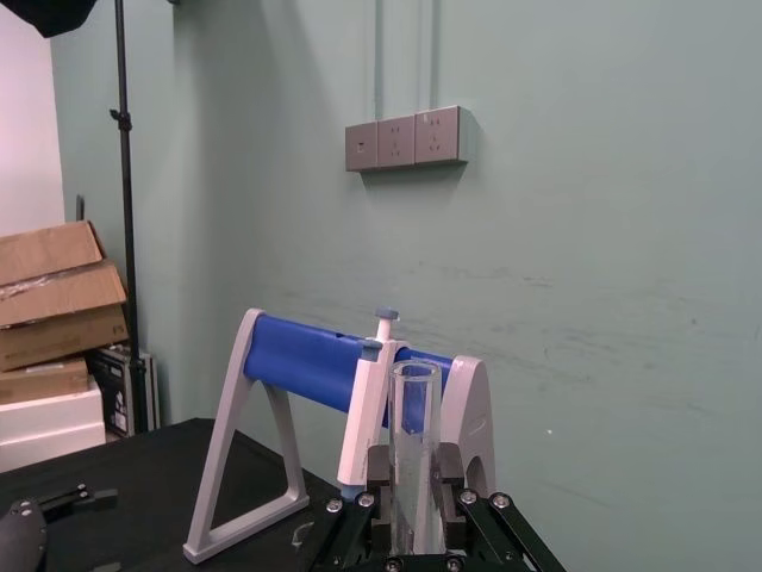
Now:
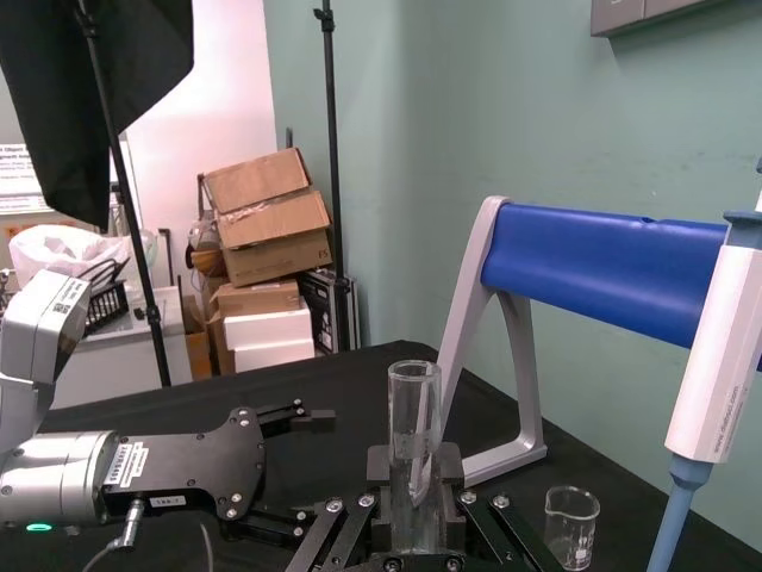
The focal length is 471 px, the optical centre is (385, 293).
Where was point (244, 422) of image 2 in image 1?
[26, 512]
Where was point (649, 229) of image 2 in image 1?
[338, 342]
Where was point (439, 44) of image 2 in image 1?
[235, 149]
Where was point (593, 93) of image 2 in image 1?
[352, 211]
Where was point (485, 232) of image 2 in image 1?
[245, 337]
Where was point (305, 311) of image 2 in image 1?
[95, 392]
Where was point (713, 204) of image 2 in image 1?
[429, 300]
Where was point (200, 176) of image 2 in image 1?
out of view
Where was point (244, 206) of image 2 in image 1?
[20, 281]
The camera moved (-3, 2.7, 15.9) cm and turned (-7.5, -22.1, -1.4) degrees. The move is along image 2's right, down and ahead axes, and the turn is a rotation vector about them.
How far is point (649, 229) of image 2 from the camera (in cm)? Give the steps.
Match in image 1: (338, 342)
Lens distortion: small
Corrected for the turn = (338, 342) rotated by (7.5, 22.1, 1.4) degrees = (523, 281)
Disparity in x = 523 - 649 = -126 px
Pixels from centre = 523 - 385 = 138 px
Depth = (focal length * move right - pixels from centre * move ahead) / disparity = (471 * (-3) - 138 * 15.9) / (-126) = (-1413 - 2194.2) / (-126) = -3607.2 / (-126) = 28.6 cm
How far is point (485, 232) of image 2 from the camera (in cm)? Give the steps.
Match in image 1: (245, 337)
Lens distortion: small
Corrected for the turn = (245, 337) rotated by (7.5, 22.1, 1.4) degrees = (431, 273)
Disparity in x = 431 - 485 = -54 px
Pixels from centre = 431 - 385 = 46 px
Depth = (focal length * move right - pixels from centre * move ahead) / disparity = (471 * (-3) - 46 * 15.9) / (-54) = (-1413 - 731.4) / (-54) = -2144.4 / (-54) = 39.7 cm
